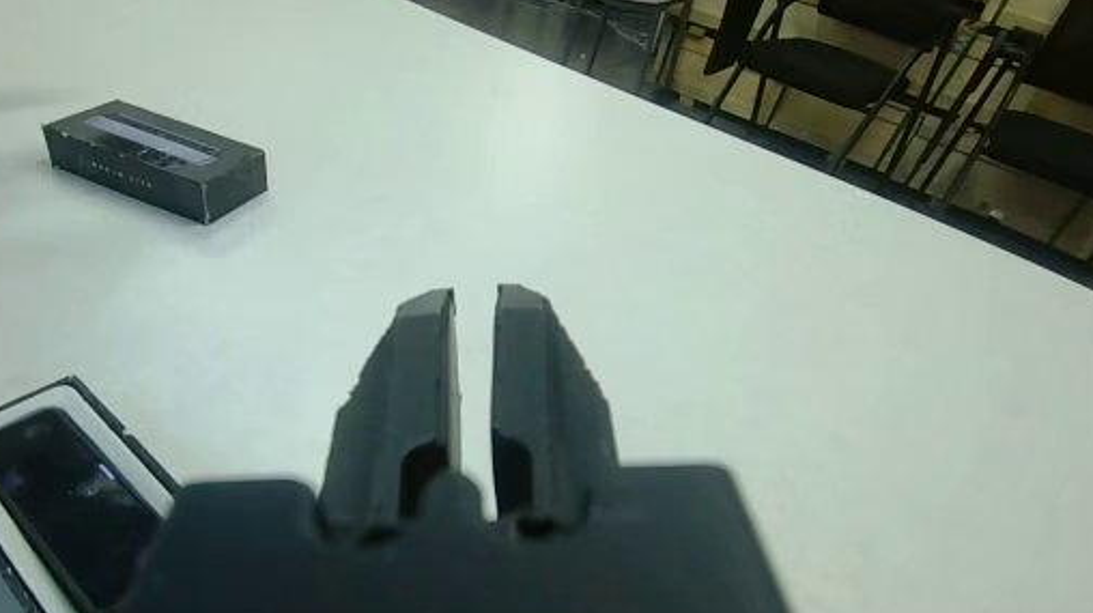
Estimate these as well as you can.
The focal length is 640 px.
Operator: Tell me the actual length of the box at (188, 173). Answer in a sentence.
Robot: The estimated length of the box at (188, 173) is 12.7 centimeters.
Operator: What is the depth value of the box at (188, 173)? Answer in a sentence.
Robot: The range from the camera to the box at (188, 173) is 35.0 centimeters.
